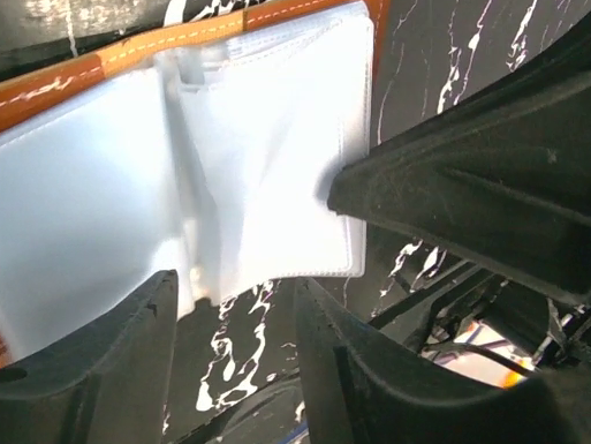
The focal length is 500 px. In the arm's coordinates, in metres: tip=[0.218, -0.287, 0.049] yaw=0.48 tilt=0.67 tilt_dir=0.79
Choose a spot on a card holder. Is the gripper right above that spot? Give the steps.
Card holder: at (166, 174)
Where the gripper would land: (186, 239)
Error right in the picture: about -0.004 m
Error up in the picture: about 0.026 m
Picture right, in the arm's axes = (cos(yaw), sin(yaw)) = (cos(0.48), sin(0.48)) = (0.887, 0.462)
Picture up, in the arm's axes = (-sin(yaw), cos(yaw)) = (-0.462, 0.887)
Move = error right * picture right + error up * picture up = -0.004 * (0.887, 0.462) + 0.026 * (-0.462, 0.887) = (-0.016, 0.021) m
Target = tip + move = (0.218, -0.287) + (-0.016, 0.021) = (0.202, -0.266) m
Distance to move = sqrt((-0.016)^2 + 0.021^2) = 0.026 m
Lined up (within 0.02 m)? 0.026 >= 0.02, so no
